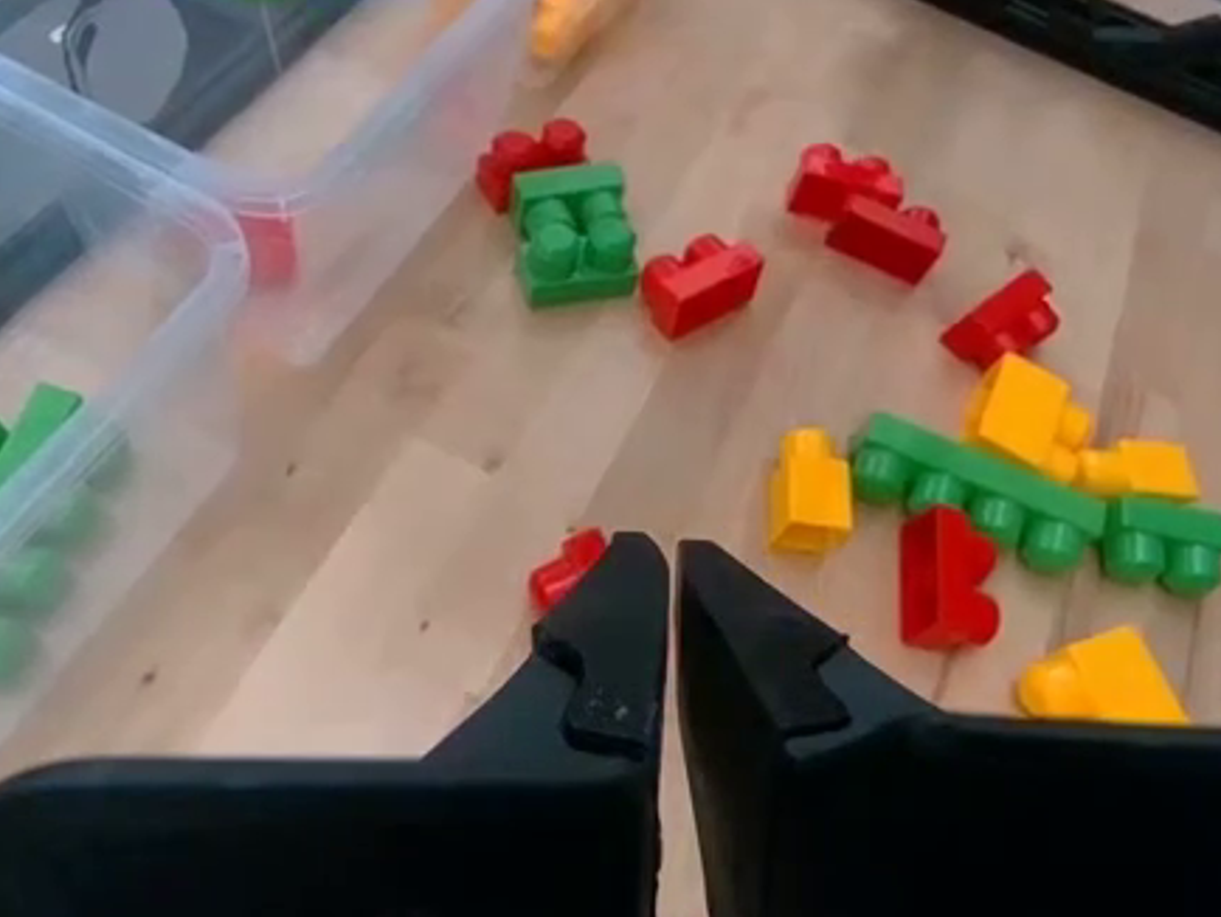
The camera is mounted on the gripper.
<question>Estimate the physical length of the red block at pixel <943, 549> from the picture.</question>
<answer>67 millimeters.</answer>
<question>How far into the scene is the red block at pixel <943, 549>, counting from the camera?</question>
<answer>430 millimeters.</answer>
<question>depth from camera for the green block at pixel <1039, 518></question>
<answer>451 millimeters.</answer>
